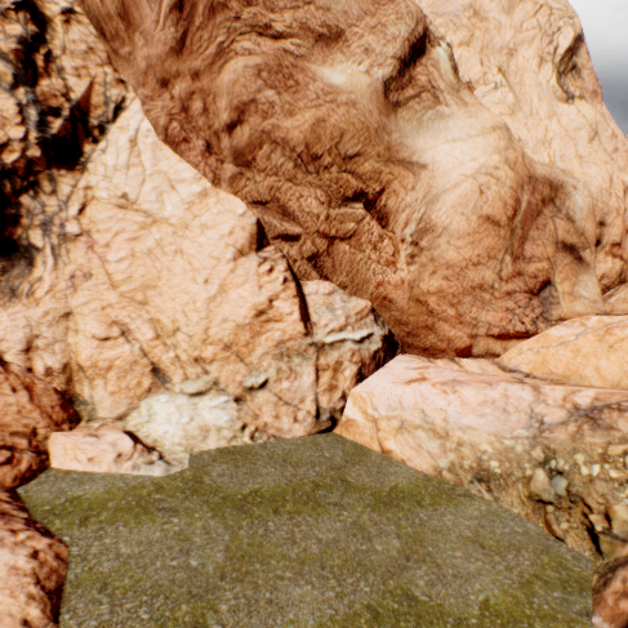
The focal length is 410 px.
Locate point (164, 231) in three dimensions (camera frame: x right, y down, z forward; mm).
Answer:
(-4205, -2289, 12219)

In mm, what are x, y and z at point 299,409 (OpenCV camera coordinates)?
(-343, 2474, 10462)

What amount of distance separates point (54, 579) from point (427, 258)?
35.3 ft

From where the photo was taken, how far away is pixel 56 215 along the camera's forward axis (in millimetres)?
11642

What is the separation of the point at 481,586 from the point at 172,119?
13859mm

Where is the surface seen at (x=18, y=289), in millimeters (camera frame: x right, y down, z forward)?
(-7555, -576, 11193)

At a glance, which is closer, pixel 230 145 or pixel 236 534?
pixel 236 534

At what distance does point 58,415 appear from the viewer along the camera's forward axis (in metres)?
8.76

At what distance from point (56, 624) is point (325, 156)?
1145cm

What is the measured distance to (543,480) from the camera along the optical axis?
7.78 metres

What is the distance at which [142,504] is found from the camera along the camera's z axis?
6906mm

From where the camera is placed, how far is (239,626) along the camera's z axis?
4.97 m

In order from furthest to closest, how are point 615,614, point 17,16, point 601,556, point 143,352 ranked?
point 17,16
point 143,352
point 601,556
point 615,614

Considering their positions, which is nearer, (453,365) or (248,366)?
(248,366)

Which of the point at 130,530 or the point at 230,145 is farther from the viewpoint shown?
the point at 230,145

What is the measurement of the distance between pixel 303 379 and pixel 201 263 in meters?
4.19

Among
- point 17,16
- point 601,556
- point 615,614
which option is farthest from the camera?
point 17,16

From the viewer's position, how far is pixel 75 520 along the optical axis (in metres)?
6.40

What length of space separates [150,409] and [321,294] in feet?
19.0

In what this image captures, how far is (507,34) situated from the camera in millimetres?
17662

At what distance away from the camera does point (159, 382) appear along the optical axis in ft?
32.5

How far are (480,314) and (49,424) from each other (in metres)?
11.4

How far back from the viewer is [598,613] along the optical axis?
5.55 metres
